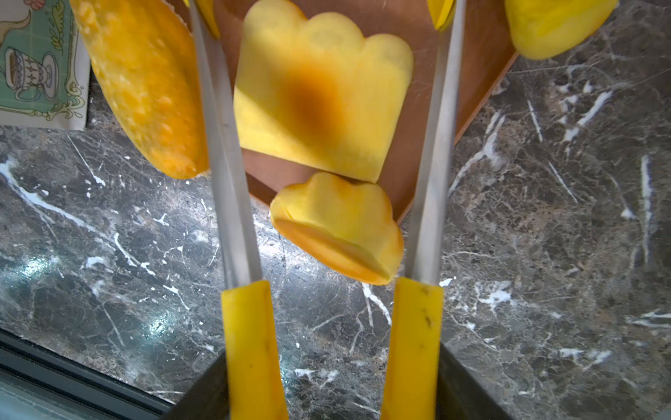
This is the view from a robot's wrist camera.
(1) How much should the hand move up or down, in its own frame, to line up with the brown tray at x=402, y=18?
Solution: Up 124 millimetres.
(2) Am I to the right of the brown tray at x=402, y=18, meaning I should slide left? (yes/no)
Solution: No.
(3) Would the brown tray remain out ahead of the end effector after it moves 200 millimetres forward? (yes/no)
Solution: No.
